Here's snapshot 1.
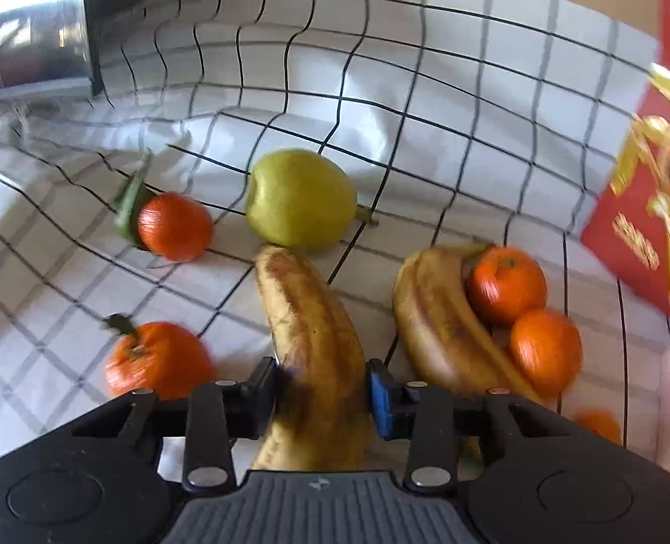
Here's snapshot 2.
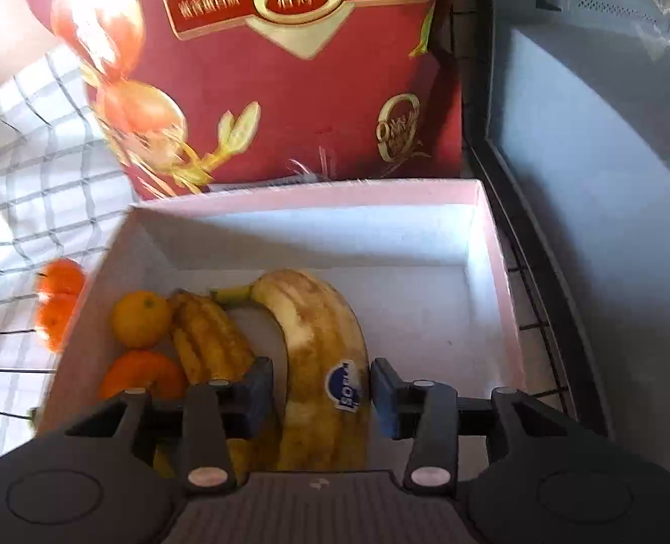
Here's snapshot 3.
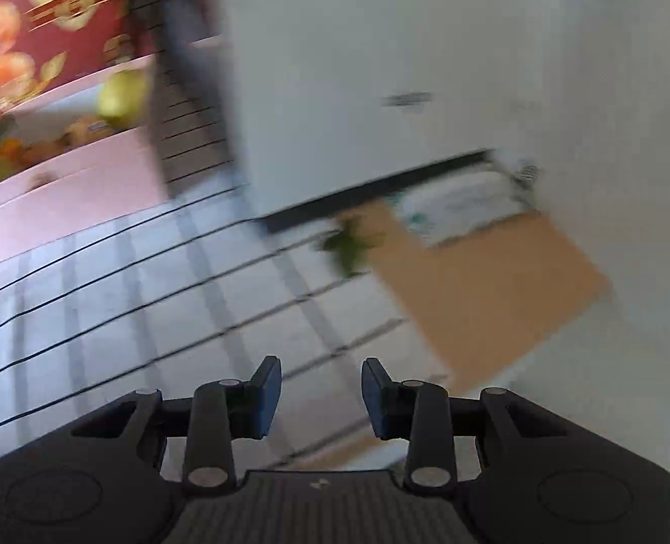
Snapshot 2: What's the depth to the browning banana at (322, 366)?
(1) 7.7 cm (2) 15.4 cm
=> 2
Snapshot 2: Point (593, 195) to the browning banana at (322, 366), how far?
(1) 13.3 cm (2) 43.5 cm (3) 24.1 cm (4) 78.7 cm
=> 1
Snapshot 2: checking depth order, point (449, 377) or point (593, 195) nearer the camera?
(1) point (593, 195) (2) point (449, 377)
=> 1
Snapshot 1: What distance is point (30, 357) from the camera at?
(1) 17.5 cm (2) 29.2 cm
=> 1
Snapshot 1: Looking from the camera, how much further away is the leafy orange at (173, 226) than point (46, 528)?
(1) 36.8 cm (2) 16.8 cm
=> 2
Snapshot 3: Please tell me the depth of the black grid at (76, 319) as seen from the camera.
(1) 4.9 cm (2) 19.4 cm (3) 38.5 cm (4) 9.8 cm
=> 2
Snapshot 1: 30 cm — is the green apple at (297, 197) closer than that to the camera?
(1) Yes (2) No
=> 1
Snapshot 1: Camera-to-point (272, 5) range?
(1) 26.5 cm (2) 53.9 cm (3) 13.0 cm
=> 1
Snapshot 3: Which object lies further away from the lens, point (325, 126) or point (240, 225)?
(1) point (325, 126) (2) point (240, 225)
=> 2
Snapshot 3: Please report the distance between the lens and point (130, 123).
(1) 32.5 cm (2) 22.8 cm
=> 1
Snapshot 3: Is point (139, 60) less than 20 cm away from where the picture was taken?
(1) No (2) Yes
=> 1
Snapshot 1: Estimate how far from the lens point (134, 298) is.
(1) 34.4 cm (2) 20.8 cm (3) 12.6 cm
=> 2
